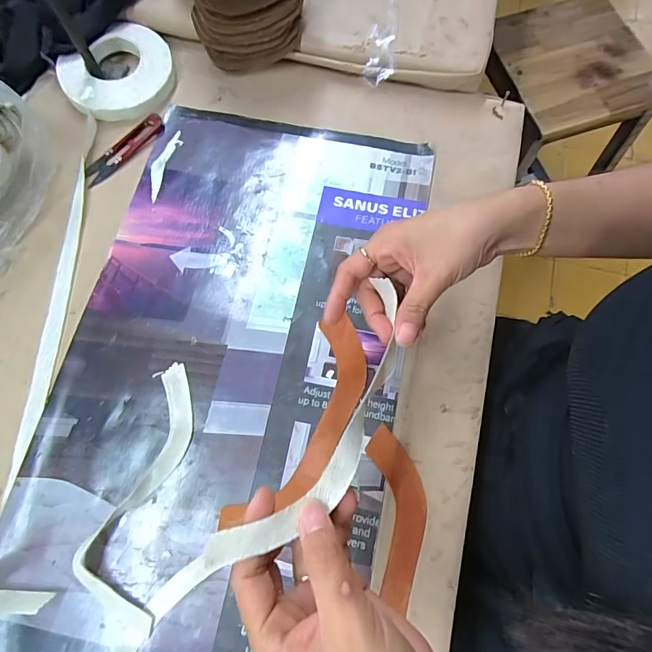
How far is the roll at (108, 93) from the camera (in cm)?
45.6
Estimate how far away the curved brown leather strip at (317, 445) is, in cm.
35.7
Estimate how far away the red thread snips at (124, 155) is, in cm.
44.0
